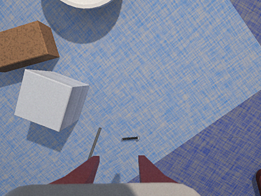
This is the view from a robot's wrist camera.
distance camera the bolt at (x=131, y=138)
Give it in centimeters. Approx. 15.9 cm.
Say the depth of the box at (x=22, y=46). Give it in centimeters. Approx. 13.7 cm.
Quick one: depth of the cube at (x=50, y=99)? Give it in centimeters. Approx. 11.9 cm.
How far off is pixel (x=76, y=116) from whoever took this picture? Give it in centimeters. Approx. 15.3 cm.
For this image, determine the depth of pixel (x=34, y=178). Give it in centimeters. Approx. 17.8 cm.
how far away is pixel (x=76, y=116) from the cube at (x=50, y=99)
Give it in centimeters. Approx. 4.0 cm.
Please report the distance between the lens and pixel (x=106, y=25). Give it in centimeters. Approx. 14.9 cm.
How much is the distance from the bolt at (x=131, y=138) to the box at (x=22, y=46)? Give it in centimeters. Approx. 14.1 cm.
